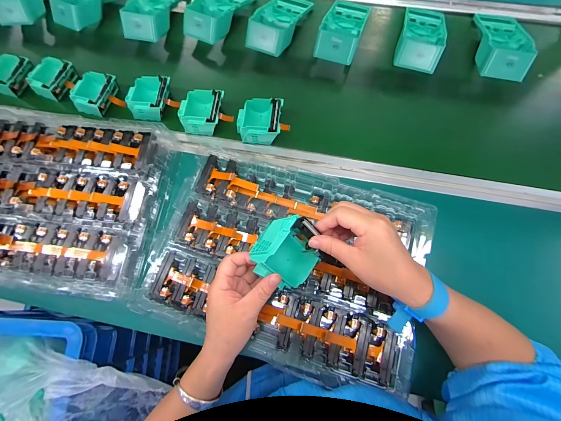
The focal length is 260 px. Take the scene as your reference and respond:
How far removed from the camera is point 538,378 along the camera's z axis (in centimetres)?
24.5

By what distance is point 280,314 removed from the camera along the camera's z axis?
34.1 cm

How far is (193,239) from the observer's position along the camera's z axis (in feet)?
1.262

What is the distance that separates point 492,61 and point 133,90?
0.687 meters

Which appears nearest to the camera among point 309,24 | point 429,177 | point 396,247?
point 396,247

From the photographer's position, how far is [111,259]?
365 millimetres

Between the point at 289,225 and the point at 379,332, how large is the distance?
7.61 inches

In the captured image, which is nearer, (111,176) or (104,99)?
(111,176)

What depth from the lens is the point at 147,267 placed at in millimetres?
390

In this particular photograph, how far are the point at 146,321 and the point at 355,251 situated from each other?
31.0cm

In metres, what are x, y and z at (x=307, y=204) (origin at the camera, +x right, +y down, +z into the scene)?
(0.044, -0.009, 0.413)

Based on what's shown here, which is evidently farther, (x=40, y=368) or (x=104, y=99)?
(x=104, y=99)

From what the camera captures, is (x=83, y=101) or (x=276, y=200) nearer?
(x=276, y=200)

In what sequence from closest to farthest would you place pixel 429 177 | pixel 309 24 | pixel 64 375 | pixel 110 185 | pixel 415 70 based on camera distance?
pixel 64 375, pixel 110 185, pixel 429 177, pixel 415 70, pixel 309 24

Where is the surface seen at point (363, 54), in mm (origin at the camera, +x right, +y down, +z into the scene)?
(177, -332, 547)

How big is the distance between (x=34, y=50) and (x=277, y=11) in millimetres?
542

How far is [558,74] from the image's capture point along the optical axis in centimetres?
58.9

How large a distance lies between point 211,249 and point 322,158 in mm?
242

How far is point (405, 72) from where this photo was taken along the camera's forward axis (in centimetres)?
52.6

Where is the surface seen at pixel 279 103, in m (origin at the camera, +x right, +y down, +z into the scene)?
(-0.003, -0.191, 0.459)

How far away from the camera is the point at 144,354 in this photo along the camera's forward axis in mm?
515

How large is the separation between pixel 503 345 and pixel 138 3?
2.842 ft

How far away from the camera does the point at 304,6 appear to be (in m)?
0.573
